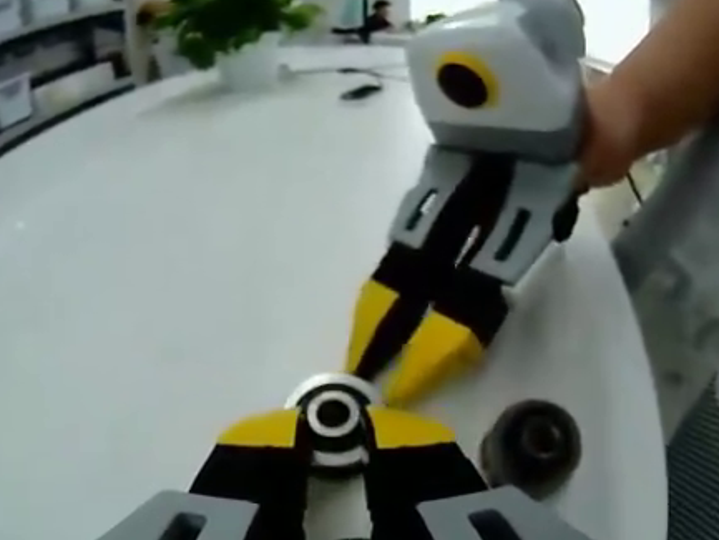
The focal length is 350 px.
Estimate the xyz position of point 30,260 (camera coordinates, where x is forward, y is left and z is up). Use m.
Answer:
(0.216, 0.295, 0.003)

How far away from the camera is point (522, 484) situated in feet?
0.339

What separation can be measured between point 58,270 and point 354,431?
260mm

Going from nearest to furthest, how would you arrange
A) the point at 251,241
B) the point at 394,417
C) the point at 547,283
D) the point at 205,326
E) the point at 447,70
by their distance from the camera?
the point at 394,417
the point at 447,70
the point at 205,326
the point at 547,283
the point at 251,241

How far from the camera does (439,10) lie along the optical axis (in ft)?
11.783

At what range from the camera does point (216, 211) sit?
27.2 centimetres

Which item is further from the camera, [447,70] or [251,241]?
[251,241]

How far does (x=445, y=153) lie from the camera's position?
17.8 cm

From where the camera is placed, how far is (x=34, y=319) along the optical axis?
166mm

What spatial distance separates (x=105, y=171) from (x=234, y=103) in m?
0.301

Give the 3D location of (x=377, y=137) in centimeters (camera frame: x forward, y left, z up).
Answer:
(40.6, -2.4, 16.0)

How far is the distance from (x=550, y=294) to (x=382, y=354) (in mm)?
122

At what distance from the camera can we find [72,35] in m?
1.420

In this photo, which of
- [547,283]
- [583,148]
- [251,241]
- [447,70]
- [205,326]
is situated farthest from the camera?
[251,241]

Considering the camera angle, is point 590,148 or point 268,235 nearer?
point 590,148

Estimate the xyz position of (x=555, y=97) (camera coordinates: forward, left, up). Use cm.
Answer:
(11.3, -8.0, 6.7)

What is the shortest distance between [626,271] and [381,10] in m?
4.863

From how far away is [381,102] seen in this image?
0.548 metres

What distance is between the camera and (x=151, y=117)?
21.92 inches

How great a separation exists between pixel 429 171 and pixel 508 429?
13.1 cm

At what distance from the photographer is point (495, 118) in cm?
13.3

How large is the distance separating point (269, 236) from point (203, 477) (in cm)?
19.7

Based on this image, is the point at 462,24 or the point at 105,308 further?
the point at 105,308
